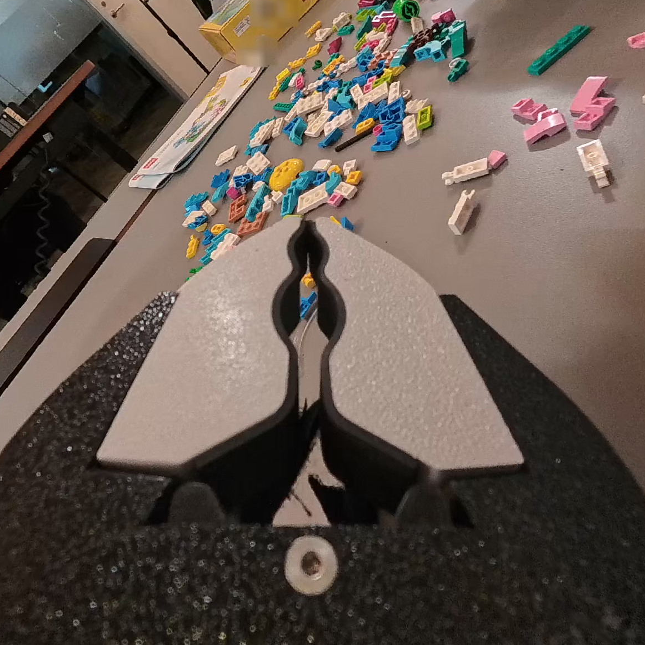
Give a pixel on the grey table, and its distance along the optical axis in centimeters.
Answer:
[638, 327], 14.0 centimeters

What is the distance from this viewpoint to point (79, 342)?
1.312 ft

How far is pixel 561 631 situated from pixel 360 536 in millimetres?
21

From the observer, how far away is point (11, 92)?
10.086ft

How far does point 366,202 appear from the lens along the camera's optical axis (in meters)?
0.25

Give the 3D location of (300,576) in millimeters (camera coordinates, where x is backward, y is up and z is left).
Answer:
(-56, -28, 3)

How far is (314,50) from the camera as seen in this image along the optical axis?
0.43 metres

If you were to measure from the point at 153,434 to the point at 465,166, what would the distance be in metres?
0.19

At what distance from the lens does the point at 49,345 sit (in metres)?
0.44

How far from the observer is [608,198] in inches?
6.46

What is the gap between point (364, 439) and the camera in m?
0.07

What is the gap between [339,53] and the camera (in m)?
0.39

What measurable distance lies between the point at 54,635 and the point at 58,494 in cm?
1.8

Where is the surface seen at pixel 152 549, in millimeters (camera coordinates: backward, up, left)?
(-55, -25, 19)
